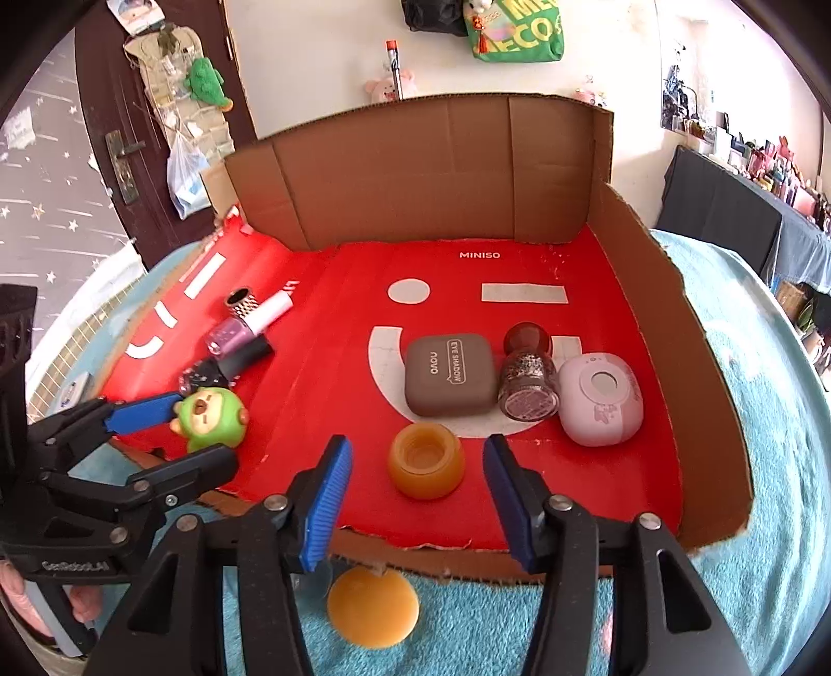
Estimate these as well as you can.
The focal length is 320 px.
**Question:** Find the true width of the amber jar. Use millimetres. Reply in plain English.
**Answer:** Looks like 35 mm.

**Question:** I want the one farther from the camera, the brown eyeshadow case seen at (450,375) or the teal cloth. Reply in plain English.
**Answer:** The more distant is the brown eyeshadow case.

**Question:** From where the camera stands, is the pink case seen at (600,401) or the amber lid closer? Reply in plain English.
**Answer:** The amber lid, I think.

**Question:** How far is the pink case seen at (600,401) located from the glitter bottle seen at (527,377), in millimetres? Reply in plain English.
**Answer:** About 38 mm apart.

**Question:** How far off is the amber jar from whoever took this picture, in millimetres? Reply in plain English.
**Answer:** About 136 mm from the camera.

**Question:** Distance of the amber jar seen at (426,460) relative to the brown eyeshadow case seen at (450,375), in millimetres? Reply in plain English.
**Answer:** Estimated: 46 mm.

